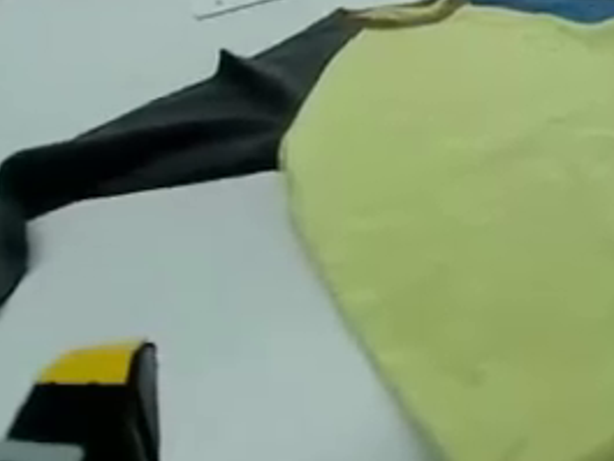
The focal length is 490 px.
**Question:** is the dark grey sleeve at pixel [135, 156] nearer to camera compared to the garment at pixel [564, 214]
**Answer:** no

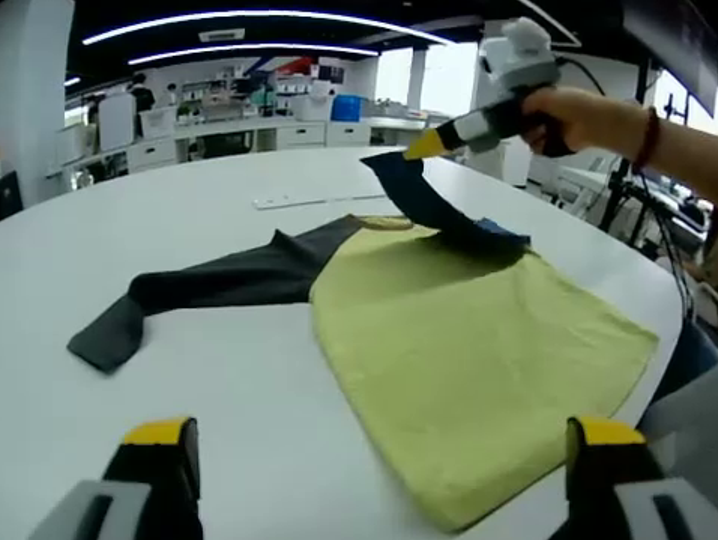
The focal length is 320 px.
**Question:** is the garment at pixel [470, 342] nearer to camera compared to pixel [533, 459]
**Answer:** no

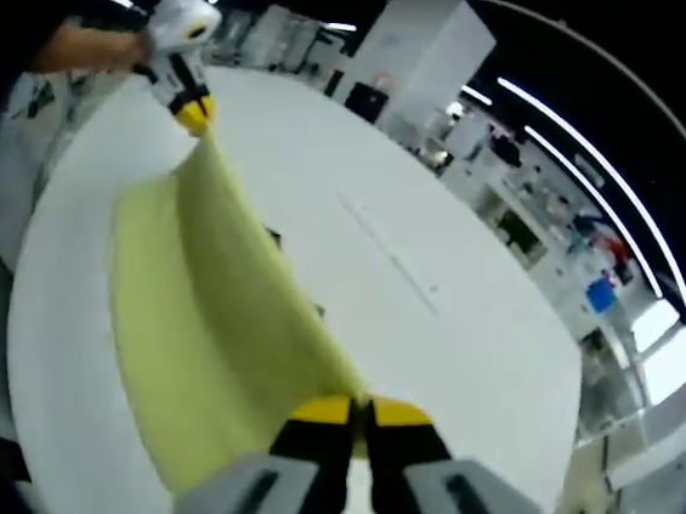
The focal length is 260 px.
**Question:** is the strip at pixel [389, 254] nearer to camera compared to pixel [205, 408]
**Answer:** no

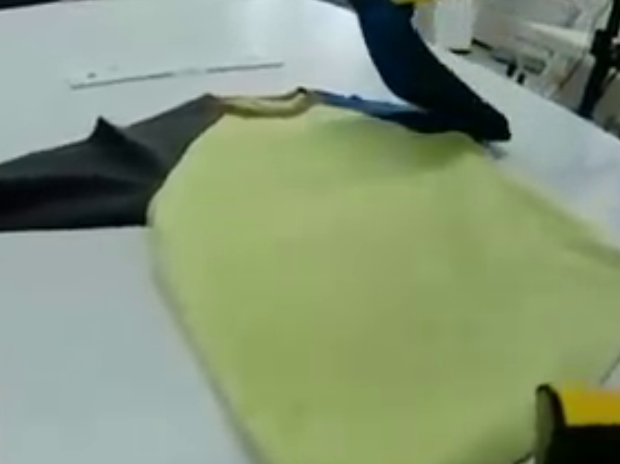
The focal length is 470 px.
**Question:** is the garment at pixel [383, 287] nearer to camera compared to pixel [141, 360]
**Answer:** no

